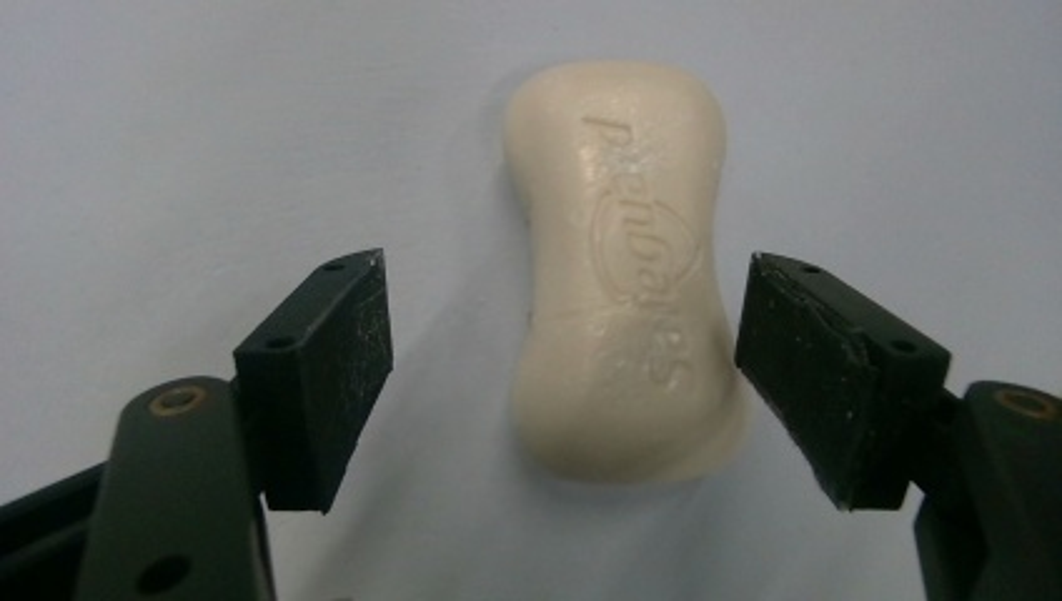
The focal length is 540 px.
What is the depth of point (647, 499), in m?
0.132
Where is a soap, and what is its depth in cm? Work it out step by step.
Pixel: (629, 399)
Edges: (619, 60), (632, 481)
Apparent size = sqrt((632 - 619)**2 + (481 - 60)**2) = 421 px
Actual size ~ 8.9 cm
Depth = focal length * actual size / apparent size = 540 * 8.9 / 421 = 11.4 cm
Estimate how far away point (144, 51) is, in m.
0.141
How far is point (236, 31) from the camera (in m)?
0.143
